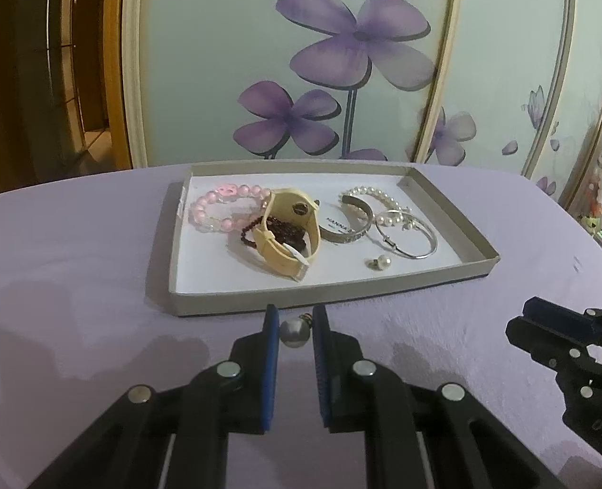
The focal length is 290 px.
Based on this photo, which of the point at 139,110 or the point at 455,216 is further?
the point at 139,110

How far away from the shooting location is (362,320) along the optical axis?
0.681 ft

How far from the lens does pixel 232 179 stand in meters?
0.322

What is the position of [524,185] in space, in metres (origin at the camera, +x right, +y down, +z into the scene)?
(0.518, -0.136, 0.518)

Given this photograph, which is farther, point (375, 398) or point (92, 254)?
point (92, 254)

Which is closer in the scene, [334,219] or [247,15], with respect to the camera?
[334,219]

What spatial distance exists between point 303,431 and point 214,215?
0.208 metres

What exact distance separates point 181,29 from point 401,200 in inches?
22.62

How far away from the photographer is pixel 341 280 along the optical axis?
0.235 m

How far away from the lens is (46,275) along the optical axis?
189mm

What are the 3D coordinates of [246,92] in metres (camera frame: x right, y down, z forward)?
(-0.128, -0.359, 0.612)

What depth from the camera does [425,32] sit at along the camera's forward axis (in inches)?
23.13

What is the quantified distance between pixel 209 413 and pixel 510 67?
1.259 m

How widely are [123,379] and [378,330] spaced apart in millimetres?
179

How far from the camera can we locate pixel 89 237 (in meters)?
0.234

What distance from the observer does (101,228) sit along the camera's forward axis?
247 millimetres

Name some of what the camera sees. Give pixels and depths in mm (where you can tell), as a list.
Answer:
- pink bead bracelet [221, 208]
- silver cuff [352, 229]: 290 mm
- pearl earring [295, 332]: 118 mm
- dark red bead bracelet [283, 233]
- thin silver bangle [411, 236]
- pearl bracelet [375, 195]

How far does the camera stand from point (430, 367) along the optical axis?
0.179m
